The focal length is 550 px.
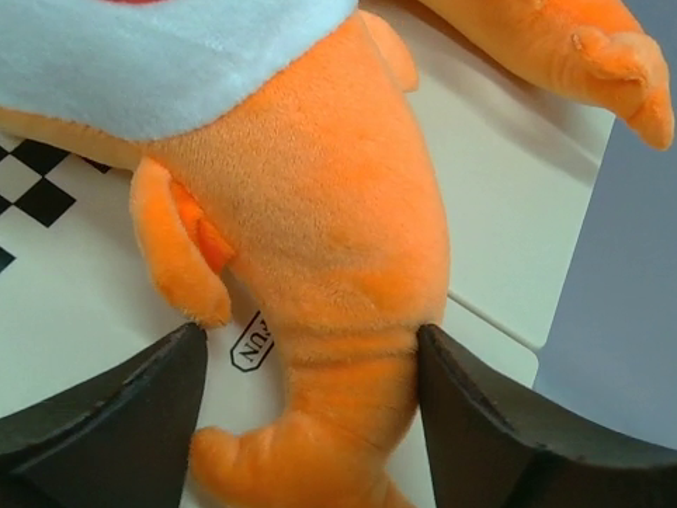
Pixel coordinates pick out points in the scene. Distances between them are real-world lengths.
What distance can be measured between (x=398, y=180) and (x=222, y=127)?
42 millimetres

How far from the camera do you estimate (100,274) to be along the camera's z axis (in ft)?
0.515

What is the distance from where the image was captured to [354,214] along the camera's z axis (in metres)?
0.128

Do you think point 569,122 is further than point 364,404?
Yes

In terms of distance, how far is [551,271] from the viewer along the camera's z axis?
21.5 cm

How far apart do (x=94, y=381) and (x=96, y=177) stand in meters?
0.091

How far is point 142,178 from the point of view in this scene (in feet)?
0.422

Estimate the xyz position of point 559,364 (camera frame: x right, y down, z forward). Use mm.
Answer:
(280, 140, 696)

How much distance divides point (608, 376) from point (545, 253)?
1.735 feet

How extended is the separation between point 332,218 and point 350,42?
4.1cm

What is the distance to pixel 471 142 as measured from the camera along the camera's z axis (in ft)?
0.765

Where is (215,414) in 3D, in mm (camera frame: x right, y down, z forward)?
(-34, 44, 150)

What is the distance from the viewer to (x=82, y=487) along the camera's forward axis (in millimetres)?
73

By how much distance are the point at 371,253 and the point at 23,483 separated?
0.087 metres

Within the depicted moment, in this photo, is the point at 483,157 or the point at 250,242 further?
the point at 483,157

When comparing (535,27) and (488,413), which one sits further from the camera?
(535,27)

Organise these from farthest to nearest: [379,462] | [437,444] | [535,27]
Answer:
[535,27], [379,462], [437,444]

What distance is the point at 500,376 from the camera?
10.3cm

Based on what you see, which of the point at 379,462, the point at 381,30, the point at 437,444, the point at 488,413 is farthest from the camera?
the point at 381,30

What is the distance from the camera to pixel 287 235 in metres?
0.129

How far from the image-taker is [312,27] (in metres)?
0.124

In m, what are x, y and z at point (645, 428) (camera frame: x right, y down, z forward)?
(0.393, 0.224, 0.699)

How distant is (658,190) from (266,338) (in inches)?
16.57
